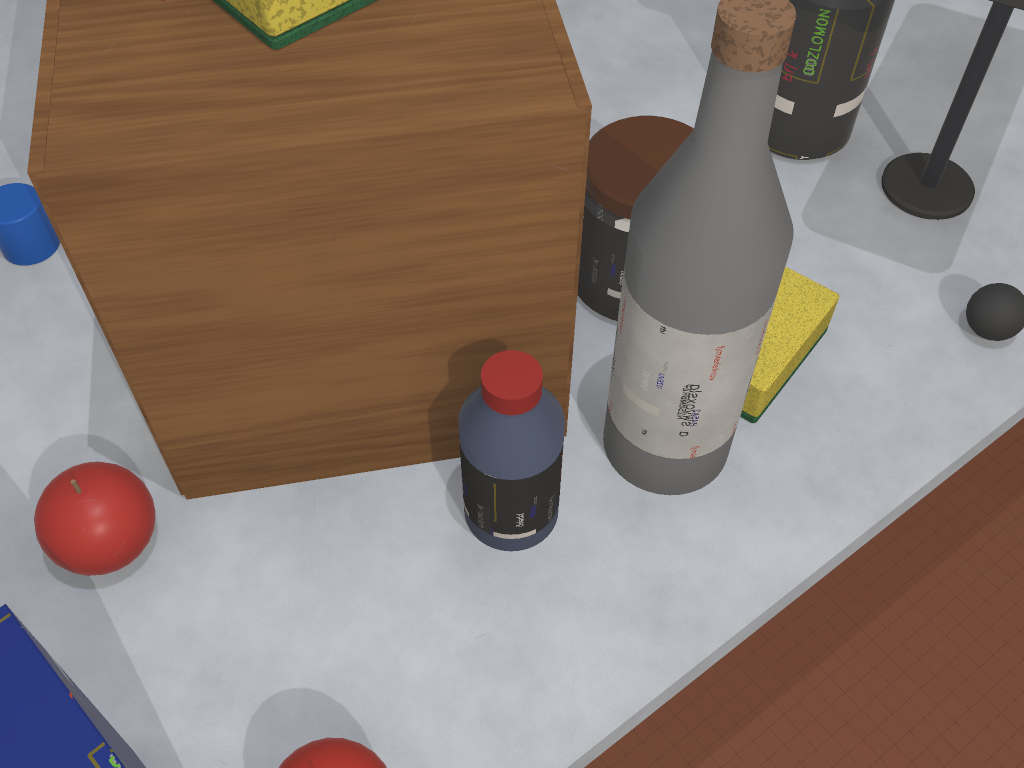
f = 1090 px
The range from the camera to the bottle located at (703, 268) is four hundred eighty-six millimetres.
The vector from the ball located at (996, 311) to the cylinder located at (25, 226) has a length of six hundred twenty-eight millimetres.
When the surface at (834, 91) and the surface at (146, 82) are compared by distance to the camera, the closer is the surface at (146, 82).
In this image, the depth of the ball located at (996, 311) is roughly six hundred eighty-one millimetres.
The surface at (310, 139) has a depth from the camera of four hundred forty-seven millimetres.
